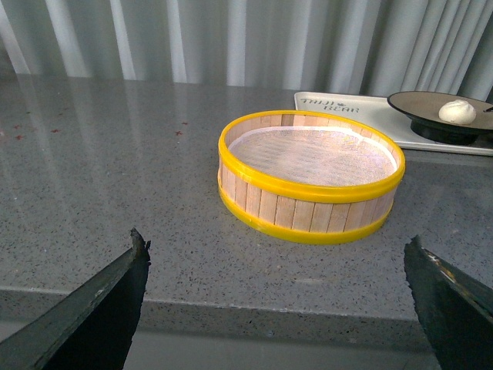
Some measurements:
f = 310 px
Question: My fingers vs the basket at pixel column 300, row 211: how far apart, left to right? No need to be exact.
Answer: Just about 44 millimetres right.

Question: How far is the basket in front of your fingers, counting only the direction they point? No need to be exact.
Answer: Approximately 166 millimetres.

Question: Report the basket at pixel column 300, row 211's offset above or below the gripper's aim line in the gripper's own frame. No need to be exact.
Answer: Shift 95 millimetres down.

